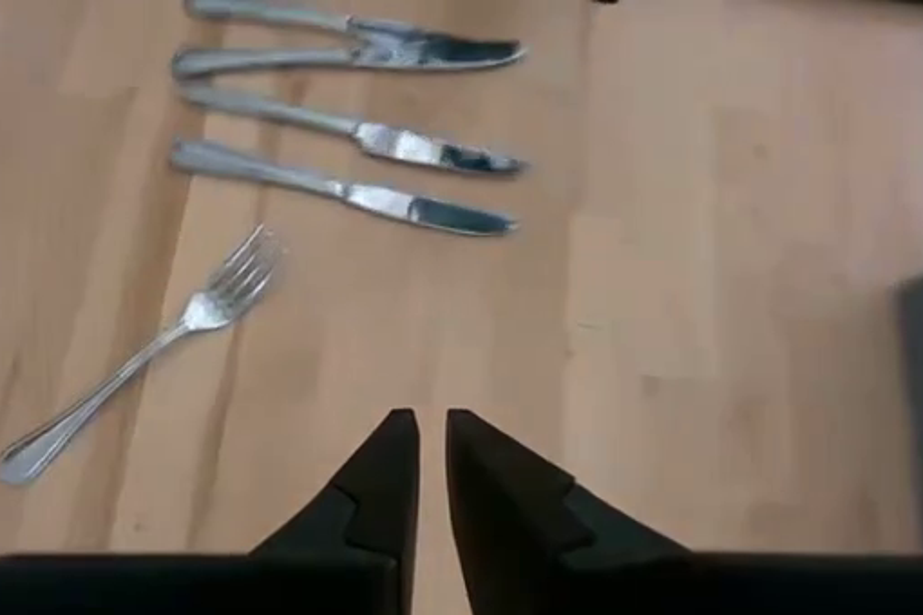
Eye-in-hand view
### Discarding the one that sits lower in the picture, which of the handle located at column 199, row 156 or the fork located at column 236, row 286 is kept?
the handle

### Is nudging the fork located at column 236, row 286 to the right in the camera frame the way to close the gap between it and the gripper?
yes

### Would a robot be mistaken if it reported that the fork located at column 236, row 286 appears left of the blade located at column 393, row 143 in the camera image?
no

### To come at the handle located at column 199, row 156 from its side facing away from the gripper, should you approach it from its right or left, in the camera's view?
left

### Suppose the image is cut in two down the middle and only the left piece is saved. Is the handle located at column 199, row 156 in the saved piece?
yes

